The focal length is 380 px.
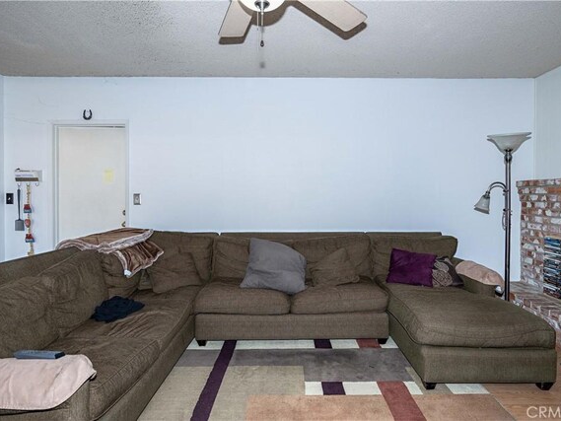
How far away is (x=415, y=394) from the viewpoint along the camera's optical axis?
2.37 meters

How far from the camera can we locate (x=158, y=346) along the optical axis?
2.24 metres

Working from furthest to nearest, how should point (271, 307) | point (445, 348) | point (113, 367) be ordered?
point (271, 307) > point (445, 348) > point (113, 367)

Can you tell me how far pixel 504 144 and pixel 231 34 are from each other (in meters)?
2.80

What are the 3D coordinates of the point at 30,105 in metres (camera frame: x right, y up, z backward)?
(-2.76, 1.17, -4.25)

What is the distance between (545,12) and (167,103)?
349 cm

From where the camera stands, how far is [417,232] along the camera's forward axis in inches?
160

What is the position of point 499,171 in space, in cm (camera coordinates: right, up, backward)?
(243, 44, -412)

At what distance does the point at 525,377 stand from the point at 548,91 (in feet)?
9.89

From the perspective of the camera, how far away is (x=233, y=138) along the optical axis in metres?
4.15

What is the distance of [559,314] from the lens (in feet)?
10.1

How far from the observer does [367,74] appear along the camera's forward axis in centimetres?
397

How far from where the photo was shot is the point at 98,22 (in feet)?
9.40

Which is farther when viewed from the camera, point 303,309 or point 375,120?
point 375,120

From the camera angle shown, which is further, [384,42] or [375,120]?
[375,120]

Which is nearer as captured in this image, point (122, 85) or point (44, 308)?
point (44, 308)

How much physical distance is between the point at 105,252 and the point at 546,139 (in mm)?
4423

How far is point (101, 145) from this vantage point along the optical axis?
468 cm

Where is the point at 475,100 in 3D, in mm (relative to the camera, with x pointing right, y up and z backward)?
(2159, 1220, -4109)

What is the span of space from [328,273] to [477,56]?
244 centimetres

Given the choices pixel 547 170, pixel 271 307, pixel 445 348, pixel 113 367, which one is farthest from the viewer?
pixel 547 170

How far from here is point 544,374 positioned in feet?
7.78

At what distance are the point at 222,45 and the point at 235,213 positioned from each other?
1.71 m
